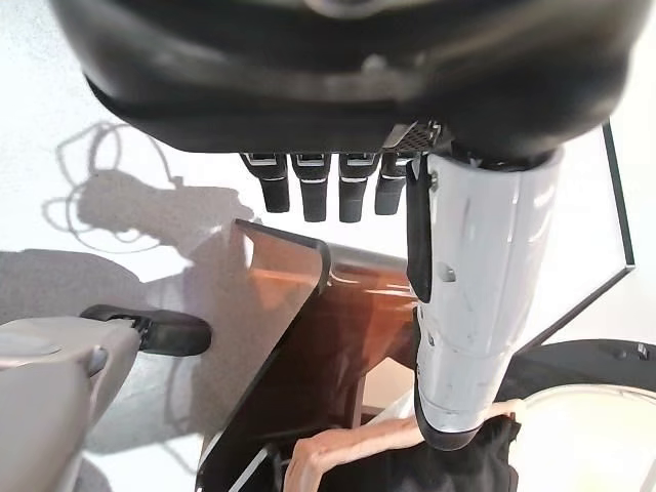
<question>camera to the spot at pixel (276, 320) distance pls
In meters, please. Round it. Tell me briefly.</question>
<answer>I'd say 0.64 metres.</answer>
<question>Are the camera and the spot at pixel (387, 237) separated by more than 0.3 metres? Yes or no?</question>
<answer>Yes</answer>
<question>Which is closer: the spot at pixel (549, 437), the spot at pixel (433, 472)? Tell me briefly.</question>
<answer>That's the spot at pixel (433, 472).</answer>
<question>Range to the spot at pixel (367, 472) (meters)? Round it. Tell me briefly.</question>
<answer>Approximately 0.24 metres.</answer>
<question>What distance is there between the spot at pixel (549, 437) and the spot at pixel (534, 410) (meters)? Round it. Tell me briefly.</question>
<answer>Straight line: 0.04 metres.</answer>
